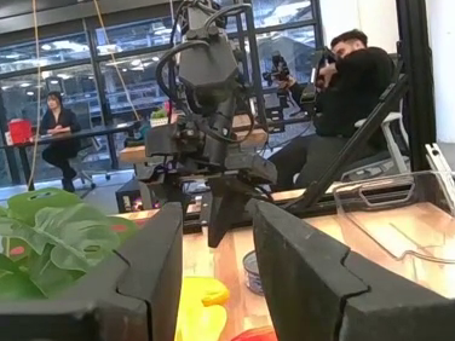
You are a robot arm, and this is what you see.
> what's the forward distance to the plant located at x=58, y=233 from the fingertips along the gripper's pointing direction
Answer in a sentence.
Along the gripper's pointing direction, the plant located at x=58, y=233 lies ahead of the fingertips by 103 millimeters.
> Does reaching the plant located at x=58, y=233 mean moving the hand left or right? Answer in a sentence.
Measured against the claw, the plant located at x=58, y=233 lies left.
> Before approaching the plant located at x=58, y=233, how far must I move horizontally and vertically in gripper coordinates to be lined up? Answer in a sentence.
It's 86 millimeters left and 69 millimeters down in the gripper's frame.
